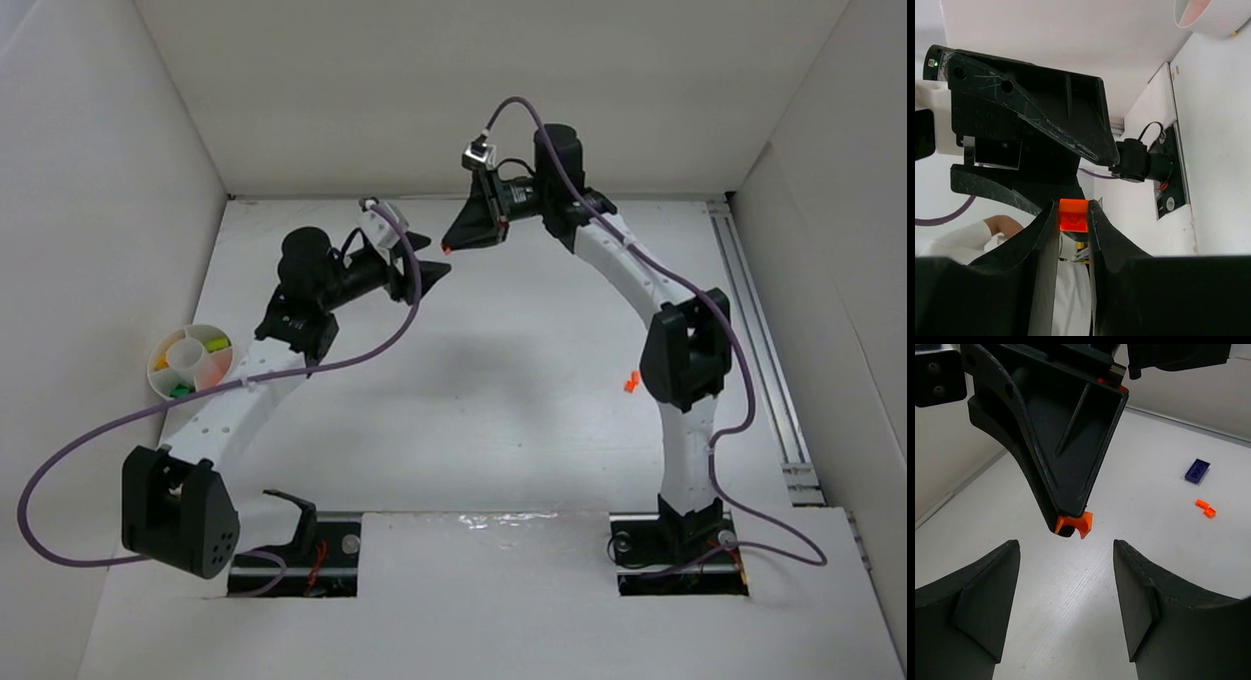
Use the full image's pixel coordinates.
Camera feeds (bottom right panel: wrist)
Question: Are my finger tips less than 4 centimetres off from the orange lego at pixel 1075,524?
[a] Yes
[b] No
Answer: [a] Yes

